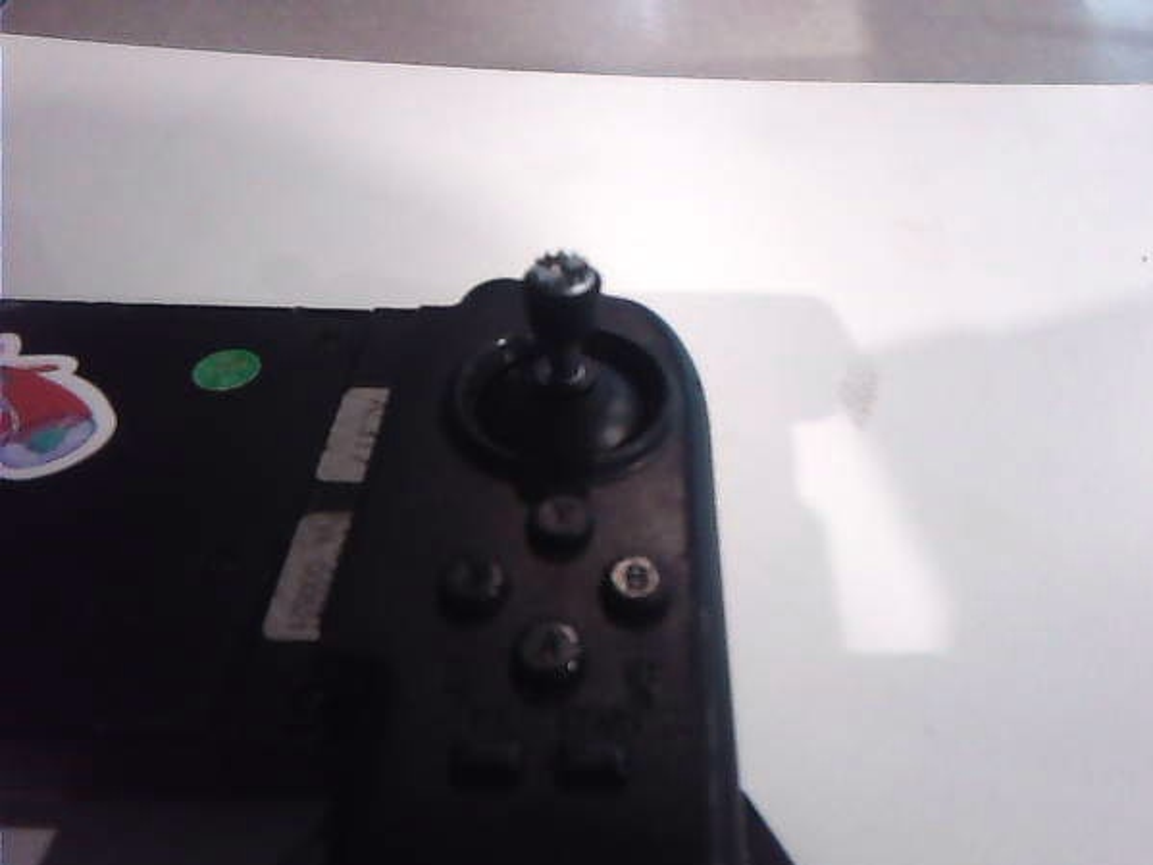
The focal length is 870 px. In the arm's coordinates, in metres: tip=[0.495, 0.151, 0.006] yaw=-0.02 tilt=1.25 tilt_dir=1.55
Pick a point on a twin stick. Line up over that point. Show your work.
Twin stick: pixel (561, 299)
Spot straight below the gripper: (545, 800)
Error right in the picture ≈ 0.000 m
Error up in the picture ≈ 0.039 m
Picture right, in the arm's axes = (cos(yaw), sin(yaw)) = (cos(-0.02), sin(-0.02)) = (1.000, -0.020)
Picture up, in the arm's axes = (-sin(yaw), cos(yaw)) = (0.020, 1.000)
Move = error right * picture right + error up * picture up = 0.000 * (1.000, -0.020) + 0.039 * (0.020, 1.000) = (0.001, 0.039) m
Goal = tip + move = (0.495, 0.151) + (0.001, 0.039) = (0.496, 0.190) m
Length of the move = sqrt(0.001^2 + 0.039^2) = 0.039 m
Lined up already (within 0.02 m)? 0.039 >= 0.02, so no
